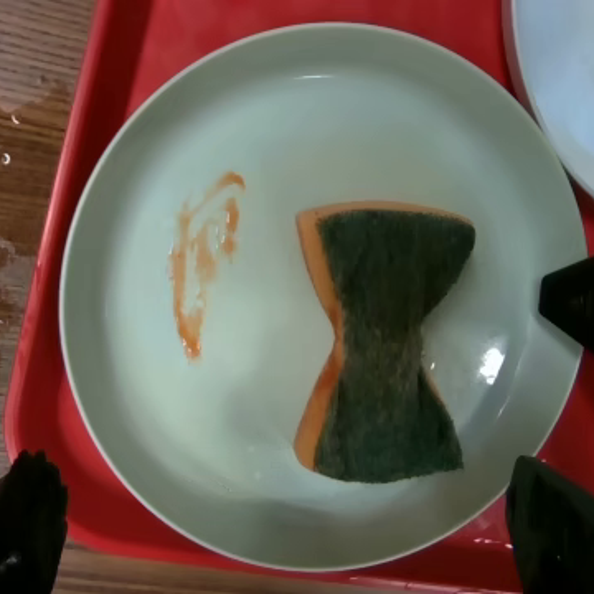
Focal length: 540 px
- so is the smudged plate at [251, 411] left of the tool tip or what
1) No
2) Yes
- 2
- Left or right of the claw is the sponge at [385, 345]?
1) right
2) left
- 1
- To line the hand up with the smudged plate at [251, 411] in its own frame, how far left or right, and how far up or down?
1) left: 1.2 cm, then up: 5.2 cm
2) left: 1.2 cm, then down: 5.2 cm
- 2
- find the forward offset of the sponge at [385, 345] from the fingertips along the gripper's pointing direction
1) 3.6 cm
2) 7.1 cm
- 2
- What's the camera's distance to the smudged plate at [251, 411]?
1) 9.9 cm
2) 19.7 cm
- 2
